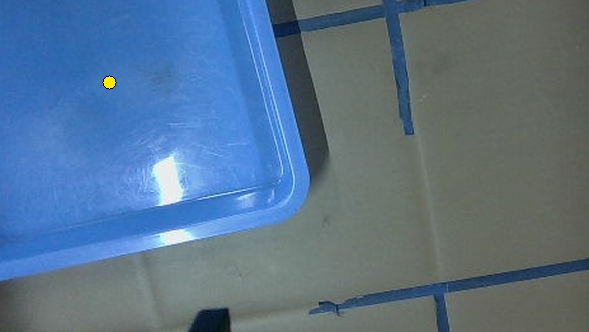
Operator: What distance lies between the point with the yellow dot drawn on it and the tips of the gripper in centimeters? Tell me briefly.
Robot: About 38.6 cm.
